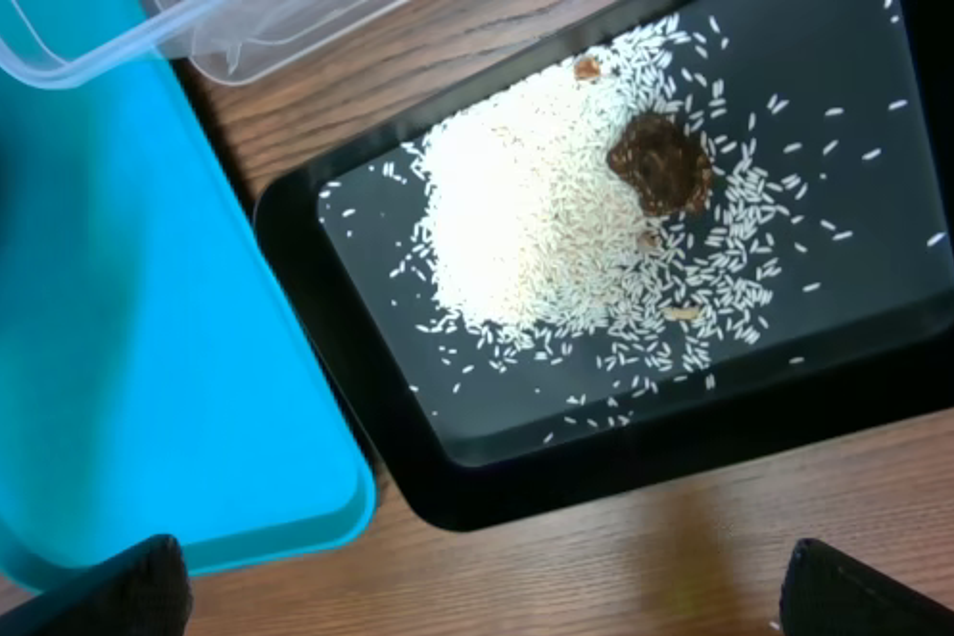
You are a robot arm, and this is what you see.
Q1. How far away is the black tray located at (930, 352) from the hand's fingertips? Reply in plain English.
A1. About 26.1 centimetres straight-line.

Q2. Is the big teal serving tray located at (127, 415) left or right of the gripper, and by how much? Reply in plain English.
A2. Close to 21.1 centimetres left.

Q3. Forward distance along the approach axis, fingertips to the big teal serving tray located at (127, 415)? Reply in plain English.
A3. Roughly 24.1 centimetres.

